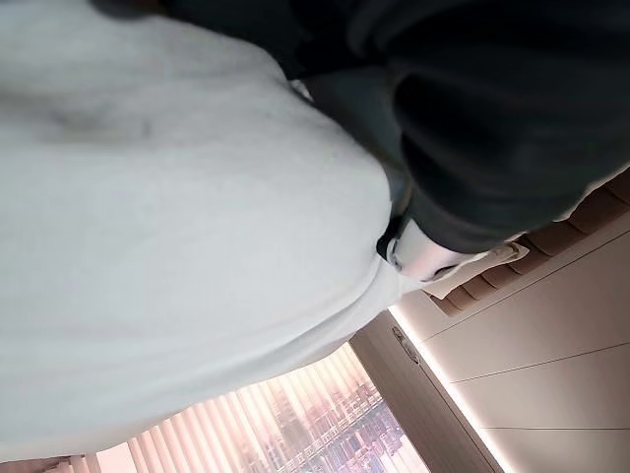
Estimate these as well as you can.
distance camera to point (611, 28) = 10.4 cm
